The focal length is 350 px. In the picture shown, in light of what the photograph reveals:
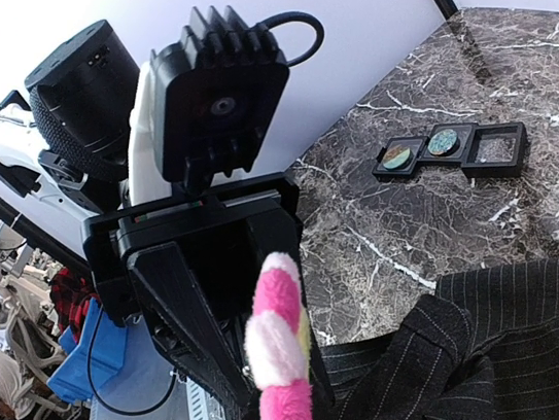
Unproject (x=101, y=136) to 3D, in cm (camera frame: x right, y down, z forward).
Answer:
(-9.5, -3.9, 16.8)

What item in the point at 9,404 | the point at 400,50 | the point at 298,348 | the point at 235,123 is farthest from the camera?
the point at 9,404

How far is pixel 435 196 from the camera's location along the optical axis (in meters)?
0.389

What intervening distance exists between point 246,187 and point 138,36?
54.3 cm

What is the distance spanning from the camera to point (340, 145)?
0.608 m

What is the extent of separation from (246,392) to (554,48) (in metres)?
0.567

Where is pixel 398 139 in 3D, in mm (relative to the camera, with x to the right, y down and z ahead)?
(173, -103, 487)

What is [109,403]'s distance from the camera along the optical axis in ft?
1.997

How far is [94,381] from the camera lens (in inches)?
25.97

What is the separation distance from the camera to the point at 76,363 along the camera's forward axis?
2.035ft

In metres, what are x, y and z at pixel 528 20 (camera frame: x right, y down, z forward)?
(0.422, -0.329, 0.437)

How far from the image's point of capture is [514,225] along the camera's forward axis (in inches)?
11.47

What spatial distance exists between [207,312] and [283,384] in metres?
0.061

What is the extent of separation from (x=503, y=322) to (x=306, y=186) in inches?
16.22

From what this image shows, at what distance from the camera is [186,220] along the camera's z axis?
0.139 metres

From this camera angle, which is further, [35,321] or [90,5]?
[35,321]

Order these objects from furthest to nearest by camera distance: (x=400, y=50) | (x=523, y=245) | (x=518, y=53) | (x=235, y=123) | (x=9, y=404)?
1. (x=9, y=404)
2. (x=400, y=50)
3. (x=518, y=53)
4. (x=523, y=245)
5. (x=235, y=123)

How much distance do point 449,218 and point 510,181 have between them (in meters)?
0.081

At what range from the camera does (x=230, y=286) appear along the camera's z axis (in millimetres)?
155

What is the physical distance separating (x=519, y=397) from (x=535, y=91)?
38.2 cm

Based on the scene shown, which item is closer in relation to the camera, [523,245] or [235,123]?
[235,123]

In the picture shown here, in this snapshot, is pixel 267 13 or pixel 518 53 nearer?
pixel 518 53

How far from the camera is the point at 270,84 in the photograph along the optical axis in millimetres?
93
